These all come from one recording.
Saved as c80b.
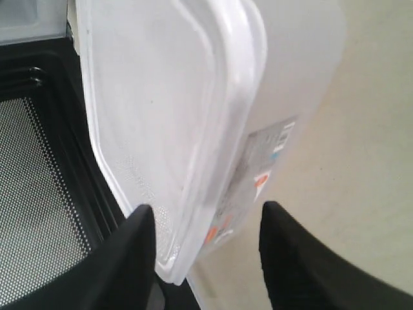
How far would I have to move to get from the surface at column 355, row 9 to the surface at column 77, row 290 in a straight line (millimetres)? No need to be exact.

128 mm.

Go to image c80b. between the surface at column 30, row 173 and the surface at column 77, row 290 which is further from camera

The surface at column 30, row 173.

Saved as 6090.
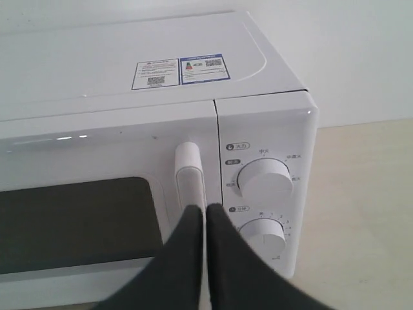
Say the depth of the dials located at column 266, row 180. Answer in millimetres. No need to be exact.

265 mm.

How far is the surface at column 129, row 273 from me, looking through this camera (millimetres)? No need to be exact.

361 mm.

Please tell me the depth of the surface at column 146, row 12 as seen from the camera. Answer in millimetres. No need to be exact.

499 mm.

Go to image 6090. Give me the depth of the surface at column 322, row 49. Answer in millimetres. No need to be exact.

553 mm.

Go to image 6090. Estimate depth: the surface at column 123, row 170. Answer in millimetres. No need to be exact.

268 mm.

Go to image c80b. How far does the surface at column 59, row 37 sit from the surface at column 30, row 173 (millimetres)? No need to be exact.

172 mm.

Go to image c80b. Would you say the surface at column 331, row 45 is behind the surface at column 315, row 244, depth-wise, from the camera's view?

Yes.

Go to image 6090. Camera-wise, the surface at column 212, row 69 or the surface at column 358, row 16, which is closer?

The surface at column 212, row 69.

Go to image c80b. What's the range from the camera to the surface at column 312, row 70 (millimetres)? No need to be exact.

141 mm.

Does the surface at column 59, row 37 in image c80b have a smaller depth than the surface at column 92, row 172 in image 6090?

No.

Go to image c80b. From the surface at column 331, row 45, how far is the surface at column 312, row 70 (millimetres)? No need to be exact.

13 mm.

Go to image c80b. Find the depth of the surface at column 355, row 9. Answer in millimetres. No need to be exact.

121 mm.

